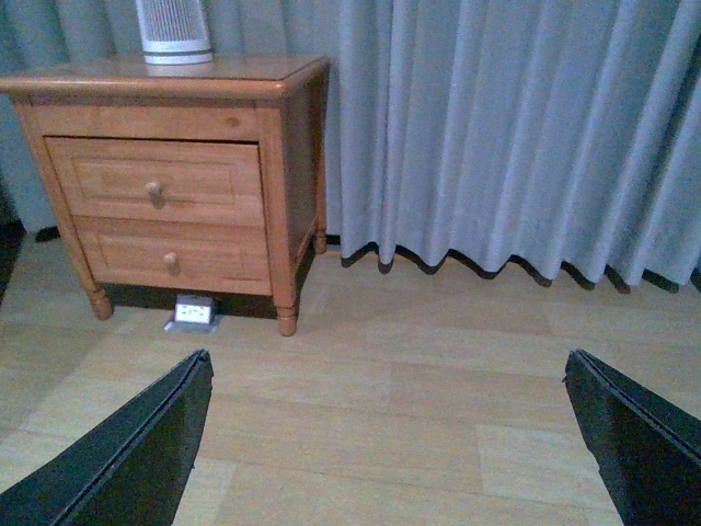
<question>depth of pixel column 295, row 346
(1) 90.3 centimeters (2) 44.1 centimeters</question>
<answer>(1)</answer>
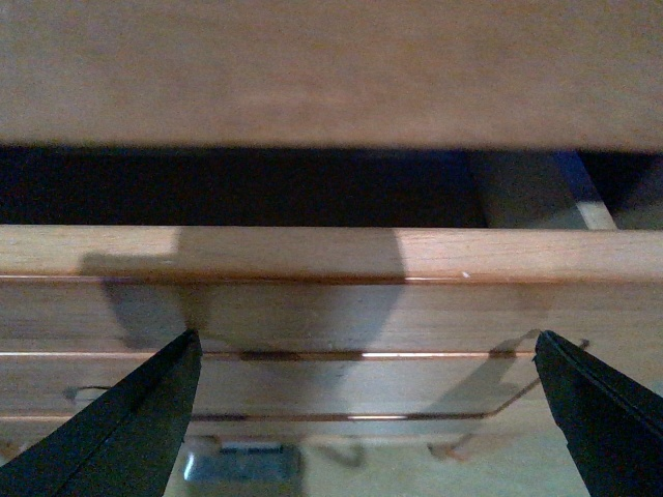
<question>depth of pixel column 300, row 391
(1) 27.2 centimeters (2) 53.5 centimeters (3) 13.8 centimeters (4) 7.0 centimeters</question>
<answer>(3)</answer>
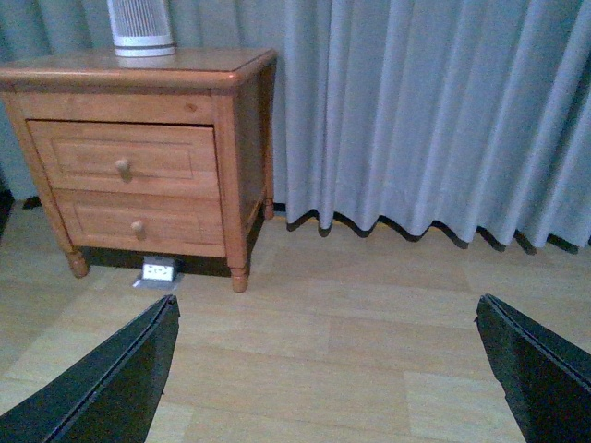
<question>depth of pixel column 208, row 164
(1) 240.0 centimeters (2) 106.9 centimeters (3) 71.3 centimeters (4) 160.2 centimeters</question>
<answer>(3)</answer>
